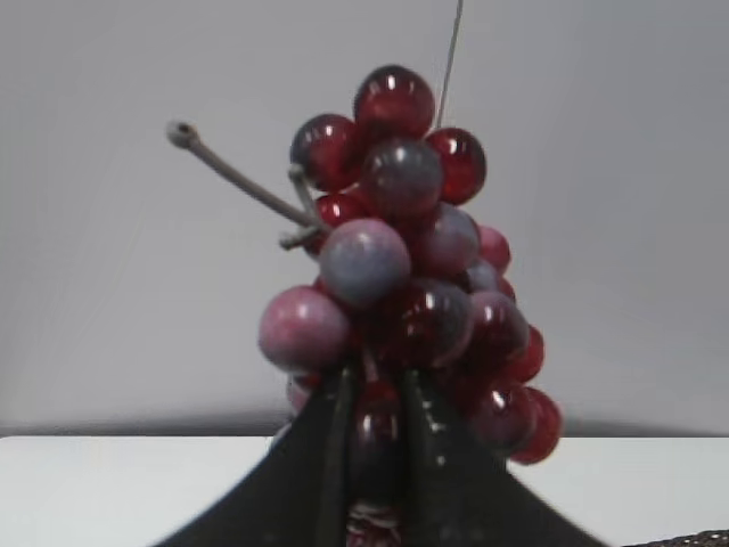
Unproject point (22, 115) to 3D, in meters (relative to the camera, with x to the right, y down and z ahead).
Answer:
(-0.266, -0.110, 0.435)

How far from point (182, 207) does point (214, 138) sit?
72 mm

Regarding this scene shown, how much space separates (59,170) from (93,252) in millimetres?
78

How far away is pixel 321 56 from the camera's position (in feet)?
1.40

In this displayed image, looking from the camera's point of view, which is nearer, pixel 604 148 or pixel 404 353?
pixel 404 353

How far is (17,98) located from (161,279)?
18.4 centimetres

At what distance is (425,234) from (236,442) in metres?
0.50

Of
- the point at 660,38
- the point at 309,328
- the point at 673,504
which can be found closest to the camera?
the point at 309,328

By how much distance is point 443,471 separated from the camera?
0.07 m

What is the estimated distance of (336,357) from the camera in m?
0.11

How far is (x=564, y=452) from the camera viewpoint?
1.877ft

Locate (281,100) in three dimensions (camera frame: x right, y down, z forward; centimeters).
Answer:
(-6.8, -12.4, 44.2)

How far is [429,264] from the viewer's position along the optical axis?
12.0 centimetres

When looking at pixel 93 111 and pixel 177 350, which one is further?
pixel 177 350

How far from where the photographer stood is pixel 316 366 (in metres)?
0.10

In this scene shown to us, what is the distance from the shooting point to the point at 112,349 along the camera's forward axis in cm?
56.0

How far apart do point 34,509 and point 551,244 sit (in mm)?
513

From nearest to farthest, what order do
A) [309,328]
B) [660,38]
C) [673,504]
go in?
[309,328] → [660,38] → [673,504]

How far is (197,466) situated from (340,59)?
0.39m

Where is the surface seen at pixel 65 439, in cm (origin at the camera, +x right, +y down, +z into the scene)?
(-29.4, 17.6, 54.9)

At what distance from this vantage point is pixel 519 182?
479 millimetres

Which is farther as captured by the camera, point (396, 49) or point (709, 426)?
point (709, 426)

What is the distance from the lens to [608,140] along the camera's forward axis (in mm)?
455
